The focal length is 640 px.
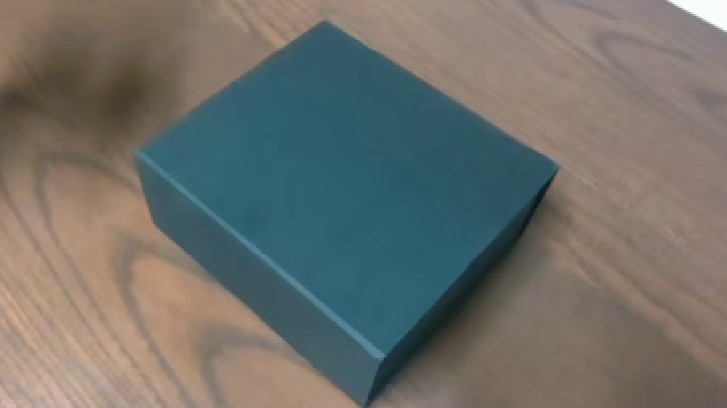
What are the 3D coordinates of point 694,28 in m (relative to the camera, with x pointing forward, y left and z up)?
(0.656, -0.315, 0.167)

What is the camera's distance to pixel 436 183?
0.399 metres

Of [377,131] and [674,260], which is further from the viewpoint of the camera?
[674,260]

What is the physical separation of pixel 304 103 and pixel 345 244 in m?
0.113

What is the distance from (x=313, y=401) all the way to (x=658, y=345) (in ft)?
0.774

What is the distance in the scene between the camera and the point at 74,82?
1.739 feet

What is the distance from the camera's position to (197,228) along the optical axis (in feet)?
1.306

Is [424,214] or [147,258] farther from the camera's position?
[147,258]

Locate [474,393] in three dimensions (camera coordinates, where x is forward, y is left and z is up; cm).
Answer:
(40.8, -7.0, -12.0)

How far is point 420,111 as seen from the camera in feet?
1.424

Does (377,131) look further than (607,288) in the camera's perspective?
No

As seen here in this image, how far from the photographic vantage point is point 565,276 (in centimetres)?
47.0

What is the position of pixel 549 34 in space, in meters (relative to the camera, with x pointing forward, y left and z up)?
(0.628, -0.172, 0.157)

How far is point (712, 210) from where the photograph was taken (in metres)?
0.521

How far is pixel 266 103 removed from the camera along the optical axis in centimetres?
42.4

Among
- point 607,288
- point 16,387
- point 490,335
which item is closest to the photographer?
point 16,387

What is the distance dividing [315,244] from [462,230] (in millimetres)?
86

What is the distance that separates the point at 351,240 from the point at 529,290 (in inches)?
6.26

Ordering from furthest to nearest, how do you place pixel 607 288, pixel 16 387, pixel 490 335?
pixel 607 288 → pixel 490 335 → pixel 16 387

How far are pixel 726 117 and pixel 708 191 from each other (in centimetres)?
9.2

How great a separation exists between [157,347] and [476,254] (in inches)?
8.21

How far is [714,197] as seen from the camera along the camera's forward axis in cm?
53.0

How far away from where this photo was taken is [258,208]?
37.3 centimetres
